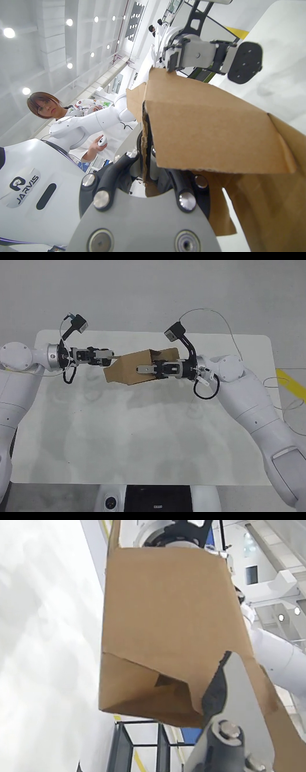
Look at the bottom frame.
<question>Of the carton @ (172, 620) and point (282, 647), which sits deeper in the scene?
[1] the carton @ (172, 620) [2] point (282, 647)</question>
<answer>2</answer>
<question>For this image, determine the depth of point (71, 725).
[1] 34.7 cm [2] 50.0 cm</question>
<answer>2</answer>
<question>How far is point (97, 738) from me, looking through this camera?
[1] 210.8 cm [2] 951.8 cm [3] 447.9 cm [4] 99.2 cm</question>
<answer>1</answer>
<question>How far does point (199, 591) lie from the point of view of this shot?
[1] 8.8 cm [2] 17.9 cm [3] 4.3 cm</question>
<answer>2</answer>
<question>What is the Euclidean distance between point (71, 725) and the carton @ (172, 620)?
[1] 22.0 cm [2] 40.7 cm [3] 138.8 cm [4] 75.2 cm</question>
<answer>2</answer>
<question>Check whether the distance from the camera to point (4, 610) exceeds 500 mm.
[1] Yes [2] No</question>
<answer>2</answer>
